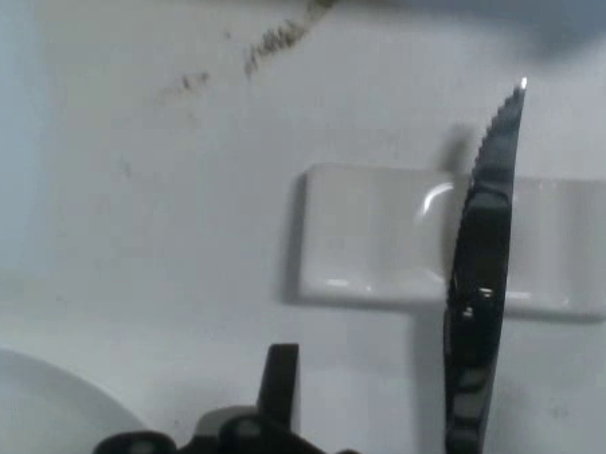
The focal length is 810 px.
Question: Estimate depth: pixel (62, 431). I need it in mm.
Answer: 249 mm

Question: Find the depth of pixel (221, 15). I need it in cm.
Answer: 27.4 cm

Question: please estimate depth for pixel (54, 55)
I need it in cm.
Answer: 27.2 cm

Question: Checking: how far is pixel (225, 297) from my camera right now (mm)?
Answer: 264 mm

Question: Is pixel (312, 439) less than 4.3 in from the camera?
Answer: no

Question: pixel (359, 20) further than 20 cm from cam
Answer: yes

